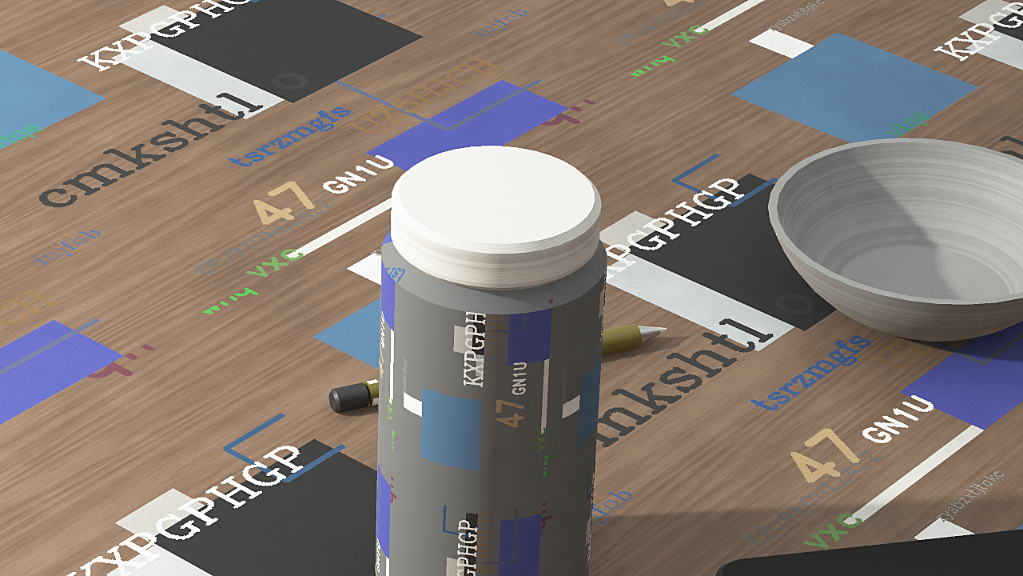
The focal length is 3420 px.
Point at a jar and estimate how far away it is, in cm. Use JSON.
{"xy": [489, 366], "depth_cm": 95.6}
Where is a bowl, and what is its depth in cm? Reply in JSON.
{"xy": [908, 234], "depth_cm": 121.1}
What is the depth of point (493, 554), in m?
0.989
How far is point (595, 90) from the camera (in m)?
1.309
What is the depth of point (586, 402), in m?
0.981
